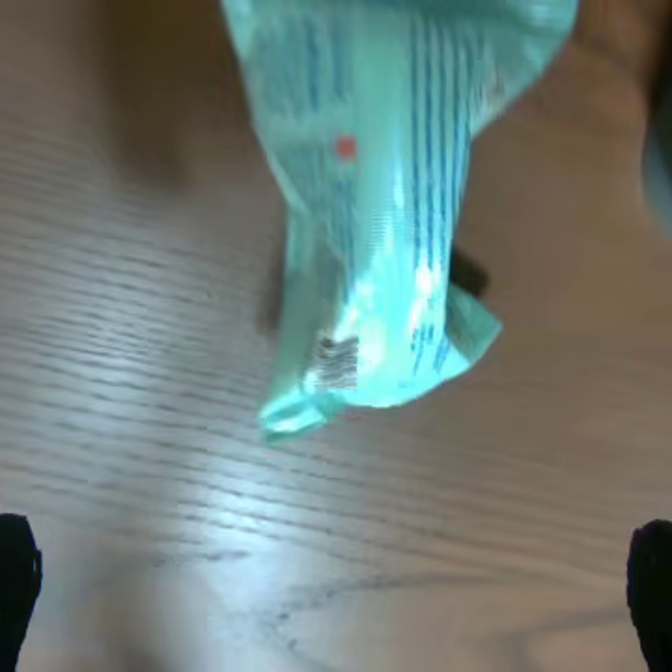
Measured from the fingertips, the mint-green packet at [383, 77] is 10 cm away.
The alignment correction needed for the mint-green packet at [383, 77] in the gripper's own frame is 1 cm right and 6 cm up.
